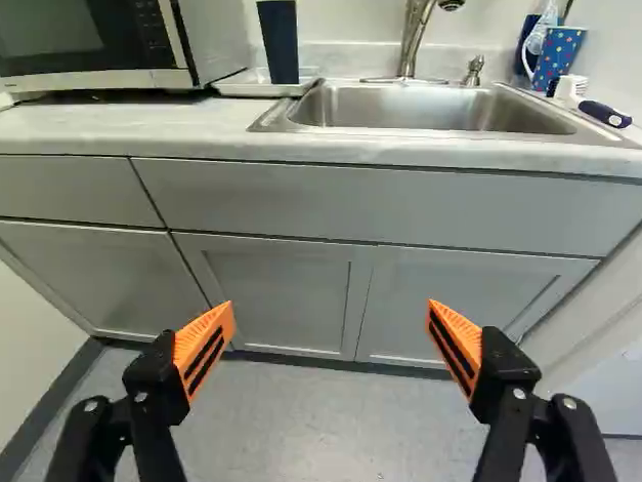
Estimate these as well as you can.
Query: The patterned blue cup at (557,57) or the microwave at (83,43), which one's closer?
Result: the microwave
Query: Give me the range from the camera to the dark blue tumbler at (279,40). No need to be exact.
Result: 57 centimeters
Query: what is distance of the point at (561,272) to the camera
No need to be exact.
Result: 49 centimeters
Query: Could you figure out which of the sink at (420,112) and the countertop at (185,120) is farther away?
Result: the sink
